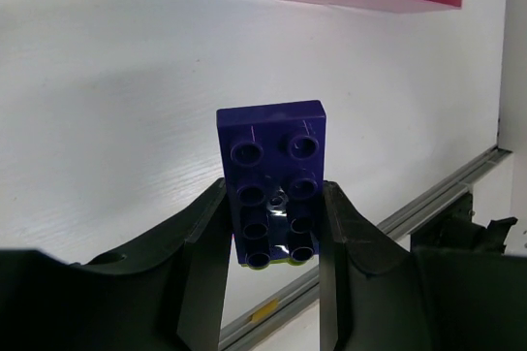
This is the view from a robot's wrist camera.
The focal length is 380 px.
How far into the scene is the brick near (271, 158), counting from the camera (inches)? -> 4.5 in
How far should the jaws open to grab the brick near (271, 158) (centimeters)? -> 3.1 cm
